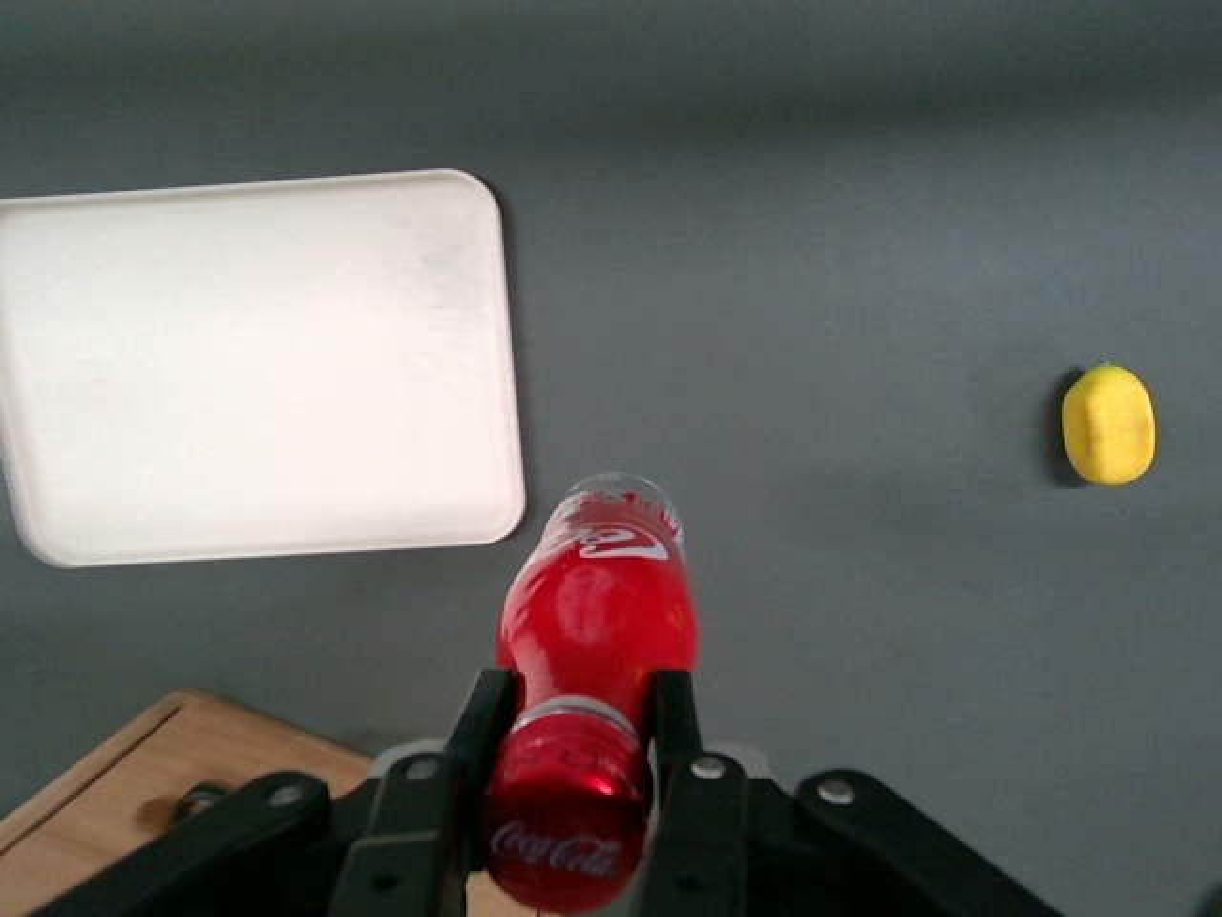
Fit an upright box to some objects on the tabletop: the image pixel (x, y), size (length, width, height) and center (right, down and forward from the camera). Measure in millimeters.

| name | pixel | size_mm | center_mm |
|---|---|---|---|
| yellow lemon | [1108, 432] | [84, 51, 44] | [346, -25, 515] |

